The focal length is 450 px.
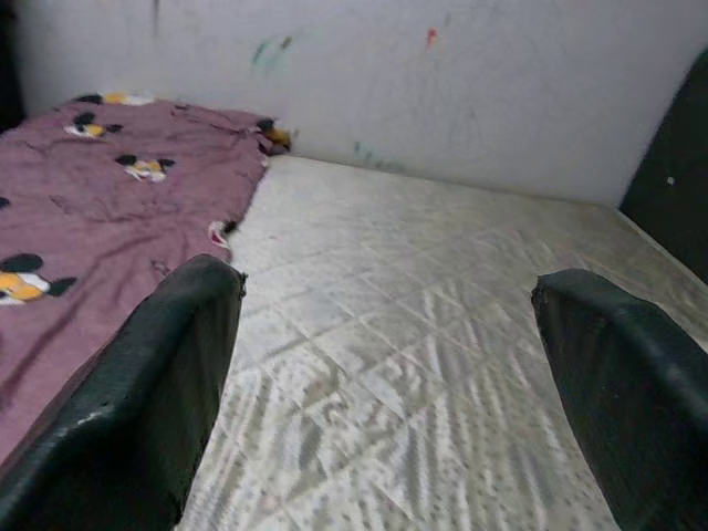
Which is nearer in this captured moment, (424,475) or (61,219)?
(424,475)

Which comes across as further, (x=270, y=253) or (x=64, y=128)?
(x=64, y=128)

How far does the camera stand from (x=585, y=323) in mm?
82

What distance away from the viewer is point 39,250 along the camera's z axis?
0.707 m

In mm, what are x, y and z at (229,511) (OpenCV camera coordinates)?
(-123, 243, 441)

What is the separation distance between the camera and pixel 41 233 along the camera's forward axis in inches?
29.33

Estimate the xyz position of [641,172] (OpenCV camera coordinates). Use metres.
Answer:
(0.814, -0.260, 1.285)

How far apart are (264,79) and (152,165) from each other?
40.3 centimetres

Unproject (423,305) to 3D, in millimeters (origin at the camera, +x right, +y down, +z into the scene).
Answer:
(118, 75, 787)

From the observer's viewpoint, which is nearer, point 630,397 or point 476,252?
point 630,397

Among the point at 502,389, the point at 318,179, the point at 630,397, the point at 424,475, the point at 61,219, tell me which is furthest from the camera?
the point at 318,179

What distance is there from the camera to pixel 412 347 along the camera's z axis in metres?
0.689

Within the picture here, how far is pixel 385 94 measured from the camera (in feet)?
4.034

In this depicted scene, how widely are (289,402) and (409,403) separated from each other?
0.158m

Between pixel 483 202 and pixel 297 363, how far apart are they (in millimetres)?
820

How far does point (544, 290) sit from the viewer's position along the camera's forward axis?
3.93 inches

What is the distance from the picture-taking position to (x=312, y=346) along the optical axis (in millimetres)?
653

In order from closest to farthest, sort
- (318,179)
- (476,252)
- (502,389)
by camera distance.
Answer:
(502,389)
(476,252)
(318,179)

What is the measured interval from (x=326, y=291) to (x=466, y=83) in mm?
772

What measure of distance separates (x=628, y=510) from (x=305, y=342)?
1.977ft

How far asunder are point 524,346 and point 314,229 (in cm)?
46.9

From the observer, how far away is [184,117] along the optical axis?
1.193 m

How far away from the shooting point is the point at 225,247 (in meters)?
0.808
